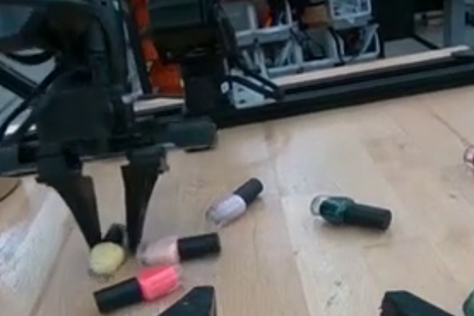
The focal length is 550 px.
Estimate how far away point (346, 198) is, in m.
0.430
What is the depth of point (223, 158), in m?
0.595
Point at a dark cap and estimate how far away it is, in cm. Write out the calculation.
Location: (118, 296)
Endpoints: (96, 303), (140, 289)
Span in pixels = √((140 - 96)² + (303 - 289)²) = 46 px
True span ≈ 3.1 cm
Depth = focal length · true span / span in pixels = 550 · 3.1 / 46 = 37.1 cm
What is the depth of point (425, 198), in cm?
44.2
